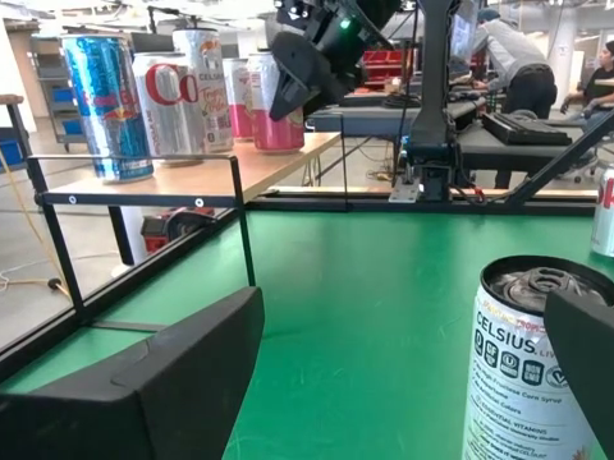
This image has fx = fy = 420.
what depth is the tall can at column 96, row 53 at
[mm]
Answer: 365 mm
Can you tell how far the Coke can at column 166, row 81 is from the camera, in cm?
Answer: 44.3 cm
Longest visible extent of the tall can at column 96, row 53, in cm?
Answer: 12.9 cm
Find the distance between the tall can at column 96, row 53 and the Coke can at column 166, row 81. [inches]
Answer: 3.2 in
